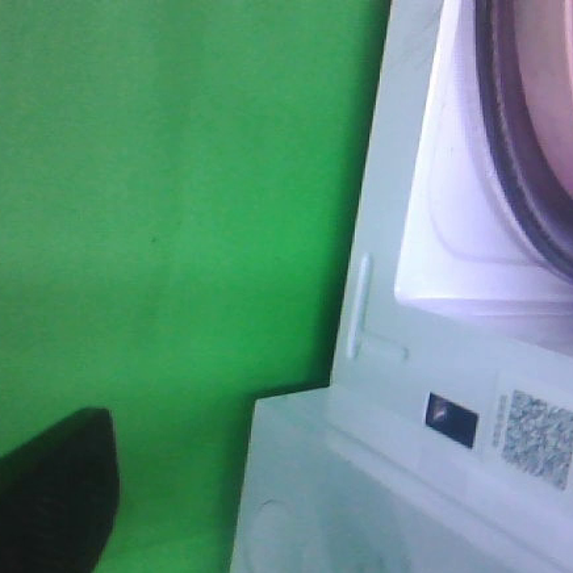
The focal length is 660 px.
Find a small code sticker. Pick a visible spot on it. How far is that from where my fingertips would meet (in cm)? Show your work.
Where the fingertips would meet: at (360, 461), depth: about 12.0 cm
Small code sticker: at (543, 439), depth: about 18.9 cm
Ahead = object depth - fingertip depth = 18.9 - 12.0 = 6.9 cm
Right of the fingertips: about 5.2 cm
Down from the fingertips: about 1.1 cm
Distance = sqrt(ahead^2 + right^2 + down^2) = sqrt(6.9^2 + 5.2^2 + 1.1^2) = 8.7 cm
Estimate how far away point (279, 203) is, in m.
0.248
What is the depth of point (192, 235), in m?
0.229
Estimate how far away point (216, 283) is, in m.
0.238
